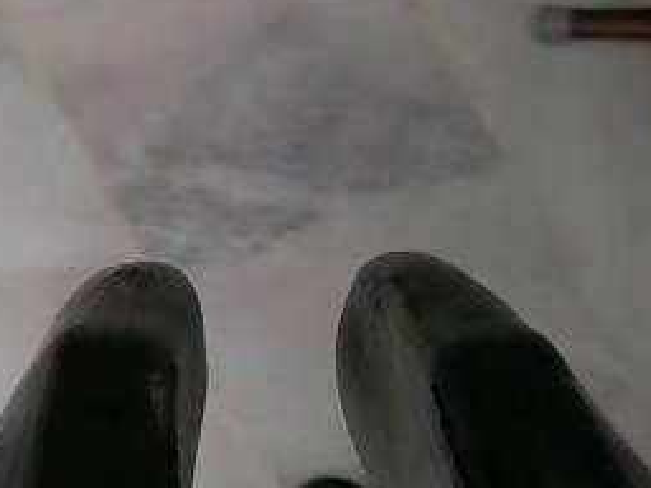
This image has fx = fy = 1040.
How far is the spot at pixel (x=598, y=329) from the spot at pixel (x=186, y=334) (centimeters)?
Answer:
around 70.1 centimeters
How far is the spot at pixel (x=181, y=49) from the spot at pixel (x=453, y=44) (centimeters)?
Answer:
around 20.4 centimeters
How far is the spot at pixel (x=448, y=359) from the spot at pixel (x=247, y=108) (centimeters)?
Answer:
around 66.6 centimeters
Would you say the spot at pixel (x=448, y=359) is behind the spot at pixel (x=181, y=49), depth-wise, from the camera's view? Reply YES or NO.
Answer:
NO
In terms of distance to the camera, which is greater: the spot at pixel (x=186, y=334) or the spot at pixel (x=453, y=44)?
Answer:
the spot at pixel (x=453, y=44)
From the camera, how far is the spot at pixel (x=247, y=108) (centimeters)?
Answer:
around 72.9 centimeters
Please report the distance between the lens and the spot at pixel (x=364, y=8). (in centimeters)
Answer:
around 77.1 centimeters
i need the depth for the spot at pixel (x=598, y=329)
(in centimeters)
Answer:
around 75.3 centimeters
